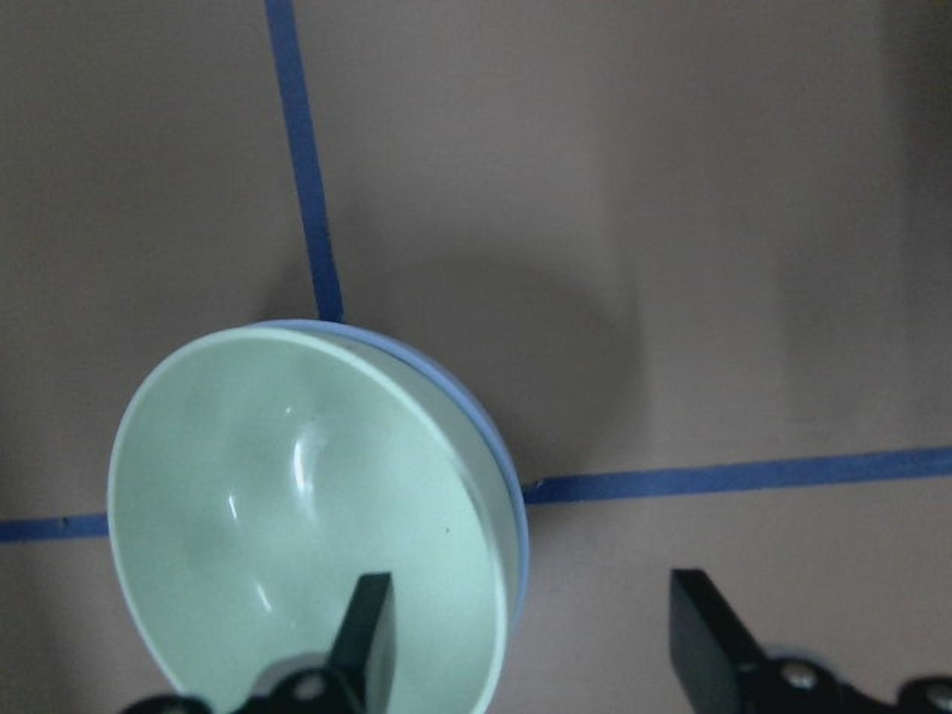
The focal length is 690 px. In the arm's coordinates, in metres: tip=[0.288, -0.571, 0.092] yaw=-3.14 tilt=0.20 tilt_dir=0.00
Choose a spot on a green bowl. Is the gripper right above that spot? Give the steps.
Green bowl: at (292, 461)
Where the gripper would land: (563, 486)
Offset right in the picture ≈ -0.096 m
Offset up in the picture ≈ 0.011 m
Picture right, in the arm's axes = (cos(yaw), sin(yaw)) = (cos(-3.14), sin(-3.14)) = (-1.000, -0.002)
Picture up, in the arm's axes = (-sin(yaw), cos(yaw)) = (0.002, -1.000)
Move = offset right · picture right + offset up · picture up = -0.096 · (-1.000, -0.002) + 0.011 · (0.002, -1.000) = (0.096, -0.011) m
Target = tip + move = (0.288, -0.571) + (0.096, -0.011) = (0.384, -0.582) m
Distance to move = √(0.096² + (-0.011)²) = 0.097 m
Lined up (within 0.02 m)? 0.097 ≥ 0.02, so no
